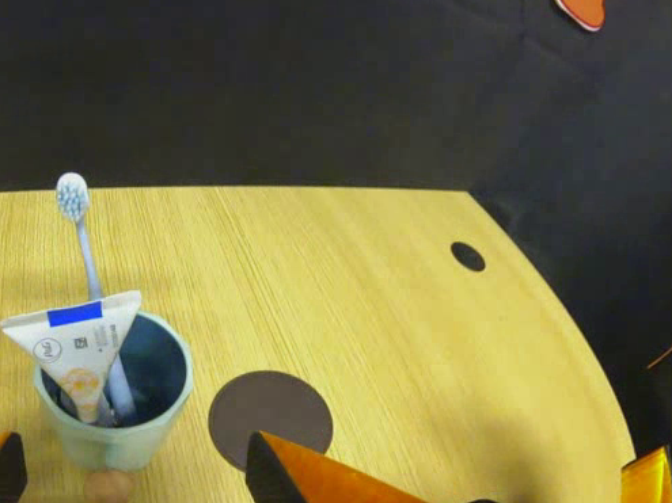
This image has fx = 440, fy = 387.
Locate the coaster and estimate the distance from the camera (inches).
(270, 412), 12 inches
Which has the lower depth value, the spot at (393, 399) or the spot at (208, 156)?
spot at (393, 399)
